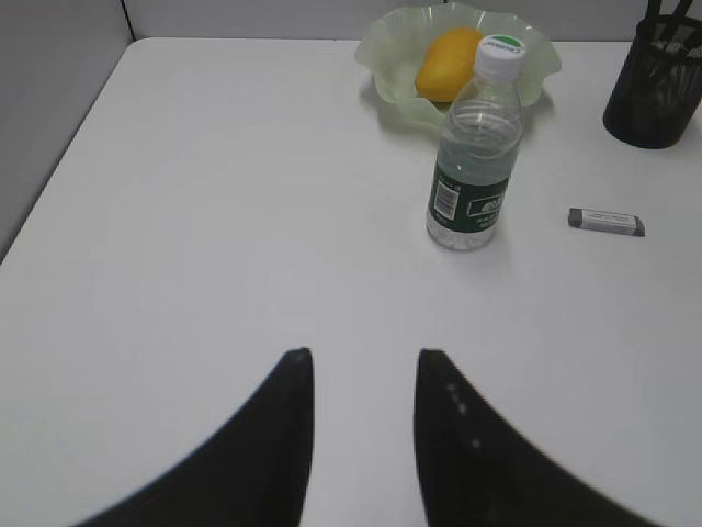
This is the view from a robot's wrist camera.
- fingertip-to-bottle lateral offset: 3.4 inches right
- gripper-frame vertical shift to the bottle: 0.6 inches up
